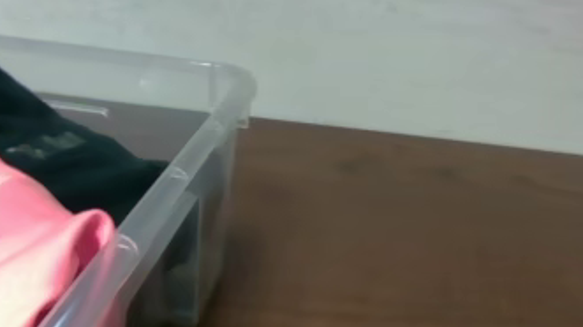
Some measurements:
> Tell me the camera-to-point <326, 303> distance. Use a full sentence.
Relative to the camera, point <326, 303> sits at a depth of 37.0 cm.
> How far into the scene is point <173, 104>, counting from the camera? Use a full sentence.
Point <173, 104> appears at a camera distance of 35.8 cm.
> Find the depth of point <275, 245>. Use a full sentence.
Looking through the camera, point <275, 245> is about 42.6 cm away.
